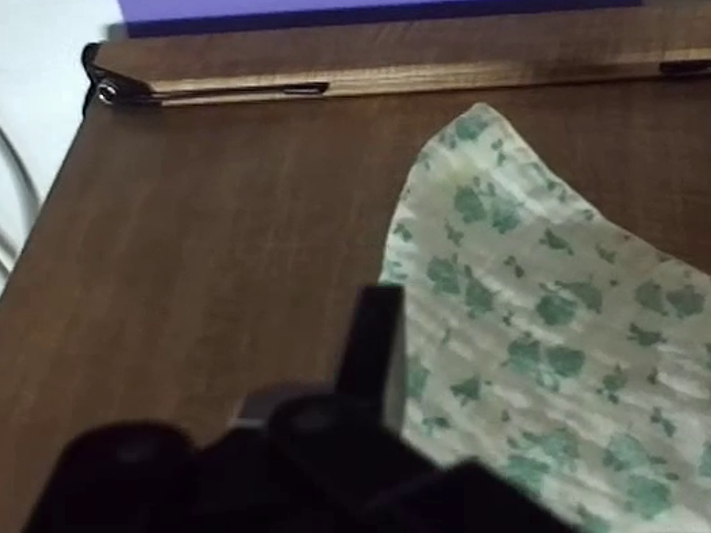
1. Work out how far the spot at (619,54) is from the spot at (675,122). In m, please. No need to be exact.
roughly 0.04 m
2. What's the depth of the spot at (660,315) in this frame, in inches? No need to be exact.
roughly 13 in
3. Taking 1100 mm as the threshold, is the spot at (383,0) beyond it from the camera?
no
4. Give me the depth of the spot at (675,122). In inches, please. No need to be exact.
roughly 16 in
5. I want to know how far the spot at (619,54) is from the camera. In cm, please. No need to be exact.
roughly 43 cm
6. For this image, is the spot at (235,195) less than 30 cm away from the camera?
no
